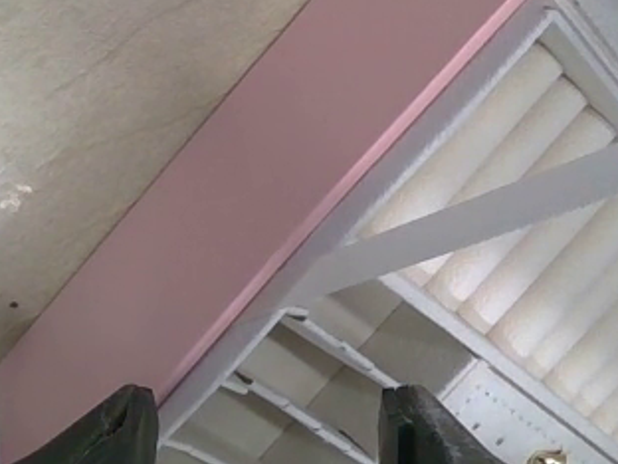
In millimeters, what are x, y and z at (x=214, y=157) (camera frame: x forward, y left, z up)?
(223, 24, 19)

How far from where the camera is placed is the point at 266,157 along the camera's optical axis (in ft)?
0.66

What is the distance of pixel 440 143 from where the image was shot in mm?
174

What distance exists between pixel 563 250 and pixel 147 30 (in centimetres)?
12.2

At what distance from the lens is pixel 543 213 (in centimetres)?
13.5

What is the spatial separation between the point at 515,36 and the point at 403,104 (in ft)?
0.09

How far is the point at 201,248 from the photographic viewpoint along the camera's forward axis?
20.1 centimetres

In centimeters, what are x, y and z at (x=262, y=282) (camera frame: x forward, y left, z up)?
(17.8, 1.0, -1.1)

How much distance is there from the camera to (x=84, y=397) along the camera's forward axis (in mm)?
203

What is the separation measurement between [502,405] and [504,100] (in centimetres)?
8.4

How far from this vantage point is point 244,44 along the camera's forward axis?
235 mm

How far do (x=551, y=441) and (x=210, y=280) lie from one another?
4.52 inches

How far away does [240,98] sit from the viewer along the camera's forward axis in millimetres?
231

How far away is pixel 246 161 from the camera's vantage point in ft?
0.69

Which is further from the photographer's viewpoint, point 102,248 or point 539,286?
point 102,248

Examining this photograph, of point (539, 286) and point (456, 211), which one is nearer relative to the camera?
point (456, 211)

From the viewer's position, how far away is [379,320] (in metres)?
0.23

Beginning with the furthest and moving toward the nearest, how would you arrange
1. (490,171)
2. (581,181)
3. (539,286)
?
(539,286) → (490,171) → (581,181)

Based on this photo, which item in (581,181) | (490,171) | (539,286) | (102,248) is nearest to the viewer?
(581,181)

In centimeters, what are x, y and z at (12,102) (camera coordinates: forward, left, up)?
(22.1, 7.6, 3.3)

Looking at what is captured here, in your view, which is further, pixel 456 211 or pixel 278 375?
pixel 278 375

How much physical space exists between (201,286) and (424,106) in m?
0.06

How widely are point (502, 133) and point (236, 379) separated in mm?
82
